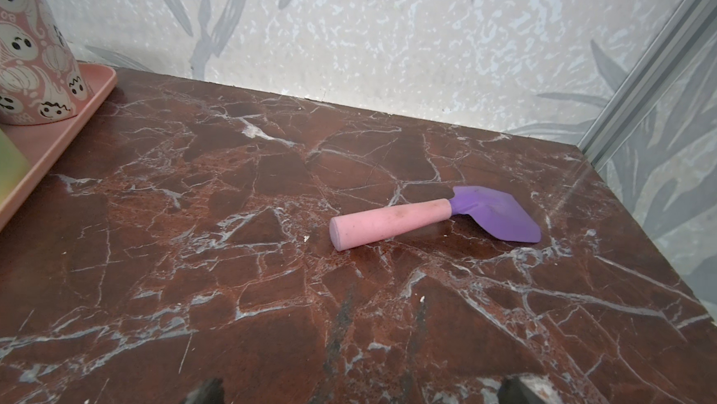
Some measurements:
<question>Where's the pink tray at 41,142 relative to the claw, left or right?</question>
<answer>left</answer>
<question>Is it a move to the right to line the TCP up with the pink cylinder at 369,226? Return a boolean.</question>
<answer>true</answer>
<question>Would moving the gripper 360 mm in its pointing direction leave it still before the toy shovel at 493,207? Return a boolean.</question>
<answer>false</answer>
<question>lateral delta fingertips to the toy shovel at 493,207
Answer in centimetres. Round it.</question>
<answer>right by 12</answer>
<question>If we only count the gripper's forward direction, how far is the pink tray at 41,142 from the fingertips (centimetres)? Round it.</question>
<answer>21</answer>
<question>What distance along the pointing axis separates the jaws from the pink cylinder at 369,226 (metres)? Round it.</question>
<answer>0.13</answer>
